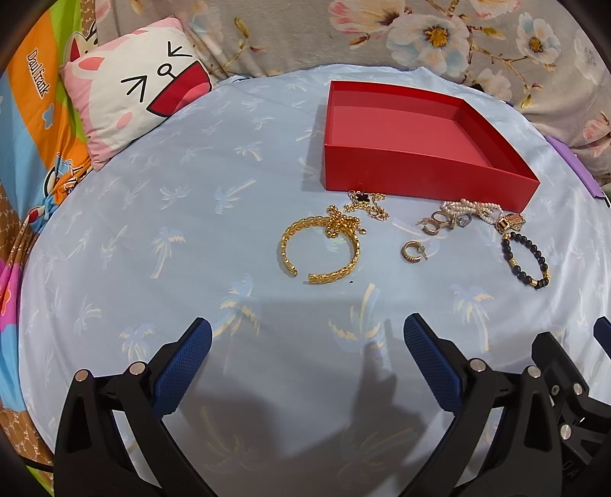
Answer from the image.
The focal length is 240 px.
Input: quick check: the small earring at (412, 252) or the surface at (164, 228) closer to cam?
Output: small earring at (412, 252)
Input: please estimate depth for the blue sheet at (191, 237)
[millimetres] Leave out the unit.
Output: 195
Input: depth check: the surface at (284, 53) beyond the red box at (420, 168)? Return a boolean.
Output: True
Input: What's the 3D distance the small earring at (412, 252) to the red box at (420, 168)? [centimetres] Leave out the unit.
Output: 7.5
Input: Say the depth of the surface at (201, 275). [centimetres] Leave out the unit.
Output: 17.1
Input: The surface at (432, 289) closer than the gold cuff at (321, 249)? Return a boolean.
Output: True
